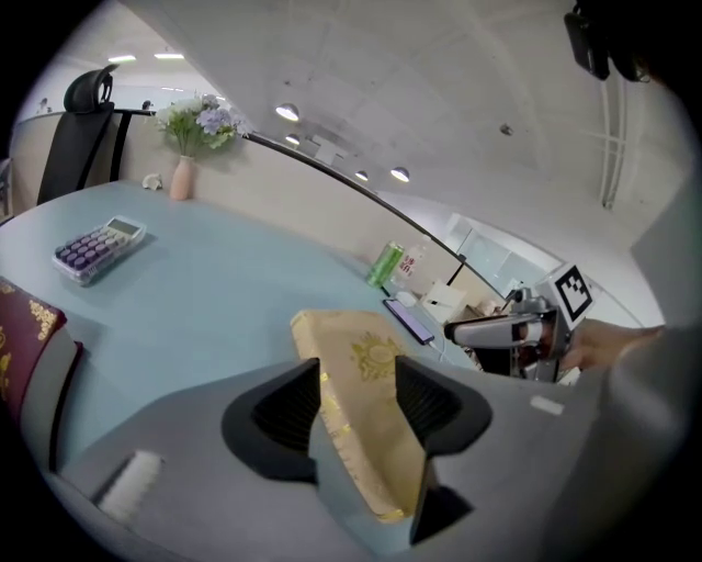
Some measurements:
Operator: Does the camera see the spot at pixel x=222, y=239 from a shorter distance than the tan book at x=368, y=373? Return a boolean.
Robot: false
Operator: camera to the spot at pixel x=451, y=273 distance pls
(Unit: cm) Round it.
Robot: 102 cm
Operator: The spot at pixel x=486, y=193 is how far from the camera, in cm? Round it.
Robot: 285 cm
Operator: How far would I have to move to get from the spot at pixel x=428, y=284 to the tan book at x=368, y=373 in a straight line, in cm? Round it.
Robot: 96 cm
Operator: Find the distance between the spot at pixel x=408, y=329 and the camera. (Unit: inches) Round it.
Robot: 15 in
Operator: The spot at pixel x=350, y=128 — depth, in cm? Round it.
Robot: 407 cm
